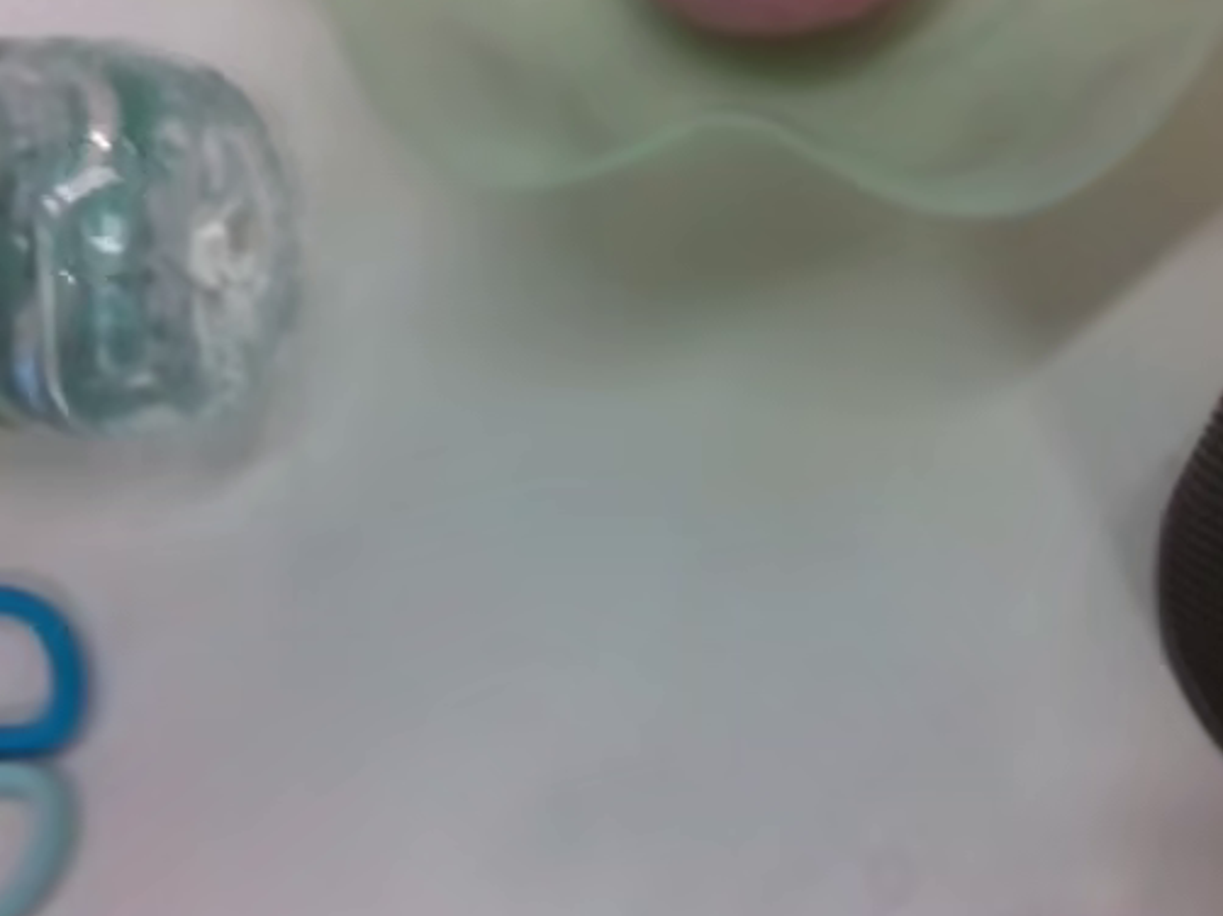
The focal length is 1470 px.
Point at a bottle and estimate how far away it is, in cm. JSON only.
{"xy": [110, 259], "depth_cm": 21.0}
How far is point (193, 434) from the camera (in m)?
0.251
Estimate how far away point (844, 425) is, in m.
0.241
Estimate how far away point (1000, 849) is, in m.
0.211
